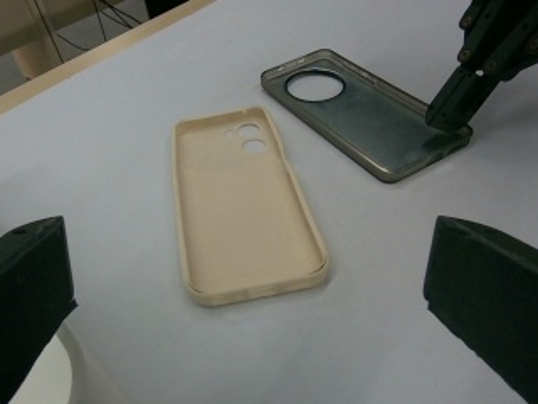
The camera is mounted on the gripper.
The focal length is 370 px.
[request] open gripper how much for the beige case at 251,246? Reply in plain English.
[reply] For the beige case at 251,246, the width is 3.3 in.
